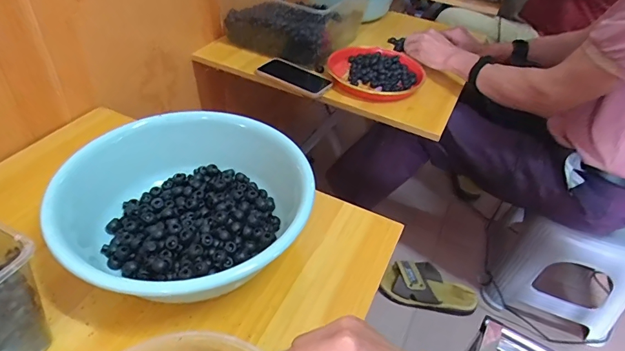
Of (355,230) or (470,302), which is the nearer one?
(355,230)

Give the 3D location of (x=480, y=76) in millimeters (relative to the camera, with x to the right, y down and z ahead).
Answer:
(339, -201, 820)

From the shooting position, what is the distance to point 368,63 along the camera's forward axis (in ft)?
2.95

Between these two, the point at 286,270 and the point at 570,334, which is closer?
the point at 286,270

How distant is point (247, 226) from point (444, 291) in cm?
71.2

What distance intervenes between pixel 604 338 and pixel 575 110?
2.073ft

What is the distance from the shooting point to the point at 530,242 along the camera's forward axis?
926mm

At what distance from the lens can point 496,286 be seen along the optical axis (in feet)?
3.34

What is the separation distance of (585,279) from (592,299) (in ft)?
0.20

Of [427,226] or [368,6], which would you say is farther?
[427,226]

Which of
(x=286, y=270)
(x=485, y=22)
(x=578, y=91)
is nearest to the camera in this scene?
(x=286, y=270)

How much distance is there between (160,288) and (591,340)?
3.531ft

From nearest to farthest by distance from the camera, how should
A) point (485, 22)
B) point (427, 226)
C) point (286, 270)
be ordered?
point (286, 270), point (427, 226), point (485, 22)

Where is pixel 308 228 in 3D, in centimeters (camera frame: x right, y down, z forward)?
(-0.5, 7.8, 60.0)

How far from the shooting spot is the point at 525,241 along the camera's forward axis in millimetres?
934

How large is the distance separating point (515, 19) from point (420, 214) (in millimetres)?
730

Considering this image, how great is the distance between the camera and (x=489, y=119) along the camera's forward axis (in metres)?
0.89

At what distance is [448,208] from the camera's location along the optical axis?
4.305 feet

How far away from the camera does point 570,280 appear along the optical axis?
117.2 cm

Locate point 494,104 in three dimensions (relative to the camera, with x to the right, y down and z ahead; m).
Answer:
(0.381, -0.149, 0.847)

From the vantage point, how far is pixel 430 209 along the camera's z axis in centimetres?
128.7

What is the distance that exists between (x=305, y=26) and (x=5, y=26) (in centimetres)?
51.6

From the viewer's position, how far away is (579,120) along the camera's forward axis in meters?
0.73
